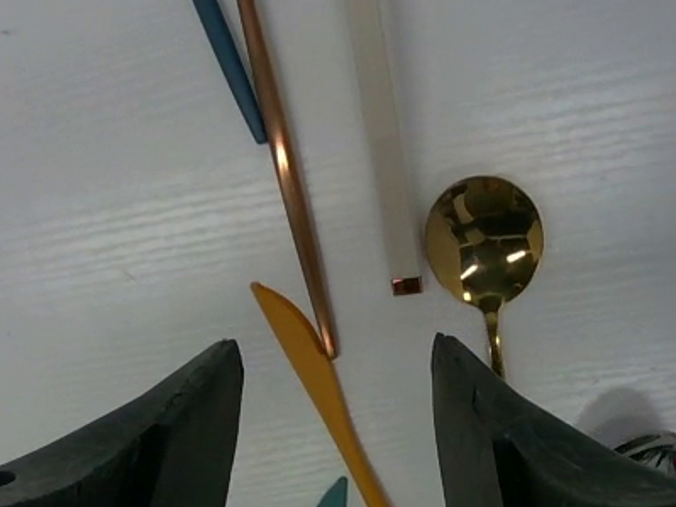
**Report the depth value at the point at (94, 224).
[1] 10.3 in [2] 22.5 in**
[1]

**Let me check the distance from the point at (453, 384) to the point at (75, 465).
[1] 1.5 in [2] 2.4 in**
[2]

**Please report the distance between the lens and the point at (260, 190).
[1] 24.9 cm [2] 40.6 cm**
[1]

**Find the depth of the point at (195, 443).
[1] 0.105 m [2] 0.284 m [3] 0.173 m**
[1]

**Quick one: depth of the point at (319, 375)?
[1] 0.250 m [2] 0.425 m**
[1]

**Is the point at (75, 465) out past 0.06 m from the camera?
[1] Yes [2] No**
[1]

